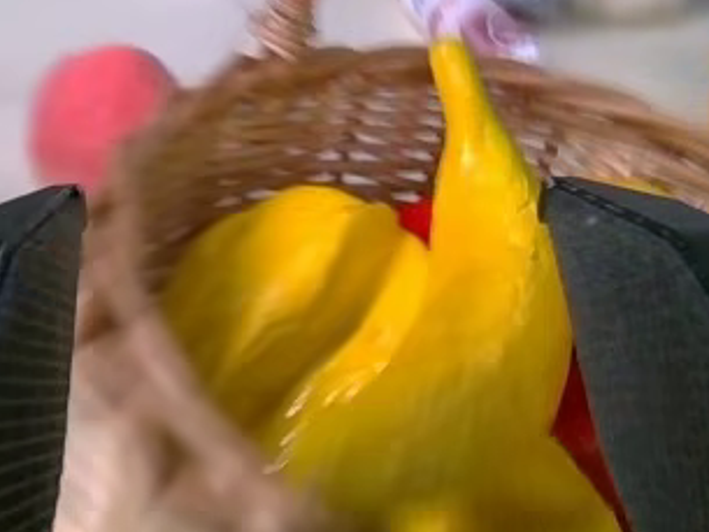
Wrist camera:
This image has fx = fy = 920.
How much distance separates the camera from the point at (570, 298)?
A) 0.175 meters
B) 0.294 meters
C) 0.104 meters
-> C
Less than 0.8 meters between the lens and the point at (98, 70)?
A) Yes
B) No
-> A
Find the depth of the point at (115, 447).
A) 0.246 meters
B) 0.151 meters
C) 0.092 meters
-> B
